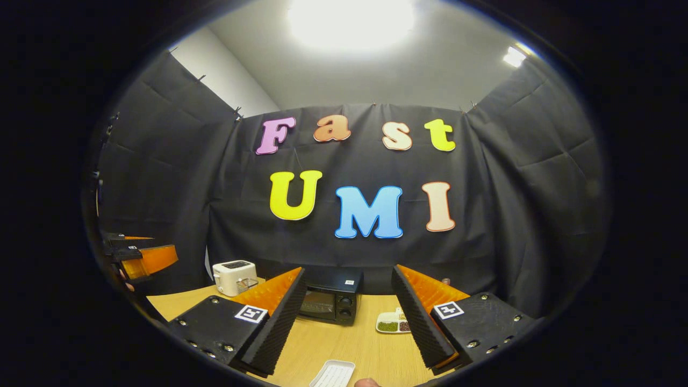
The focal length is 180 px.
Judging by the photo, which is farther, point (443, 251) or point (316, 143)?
point (316, 143)

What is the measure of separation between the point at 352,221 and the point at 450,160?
27.28 inches

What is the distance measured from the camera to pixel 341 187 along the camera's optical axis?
91.4cm

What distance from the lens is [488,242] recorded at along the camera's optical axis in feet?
2.192

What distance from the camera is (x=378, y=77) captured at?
165.1 centimetres

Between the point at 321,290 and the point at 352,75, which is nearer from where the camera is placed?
the point at 321,290

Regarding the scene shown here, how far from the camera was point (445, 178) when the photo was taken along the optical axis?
0.837 meters

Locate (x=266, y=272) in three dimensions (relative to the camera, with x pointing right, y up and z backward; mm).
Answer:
(-457, -497, -840)

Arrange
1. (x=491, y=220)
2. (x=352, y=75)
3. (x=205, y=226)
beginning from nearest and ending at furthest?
(x=491, y=220) < (x=205, y=226) < (x=352, y=75)

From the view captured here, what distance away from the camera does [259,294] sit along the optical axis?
0.090m

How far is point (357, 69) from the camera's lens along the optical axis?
60.96 inches

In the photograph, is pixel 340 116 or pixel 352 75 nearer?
pixel 340 116

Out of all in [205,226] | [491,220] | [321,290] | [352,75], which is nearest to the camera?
[321,290]

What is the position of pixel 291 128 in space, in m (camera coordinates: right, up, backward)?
(-0.376, 0.545, -1.071)

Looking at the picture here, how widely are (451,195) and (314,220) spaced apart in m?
0.753

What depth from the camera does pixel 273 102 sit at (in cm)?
210.7

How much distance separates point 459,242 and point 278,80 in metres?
2.758

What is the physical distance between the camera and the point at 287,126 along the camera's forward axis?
41.64 inches

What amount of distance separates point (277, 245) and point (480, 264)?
3.712 feet

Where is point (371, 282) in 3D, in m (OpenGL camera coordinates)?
(0.129, -0.480, -0.757)

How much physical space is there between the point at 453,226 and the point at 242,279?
1065 mm

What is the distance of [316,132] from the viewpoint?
3.398ft

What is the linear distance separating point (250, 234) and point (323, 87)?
2240 millimetres
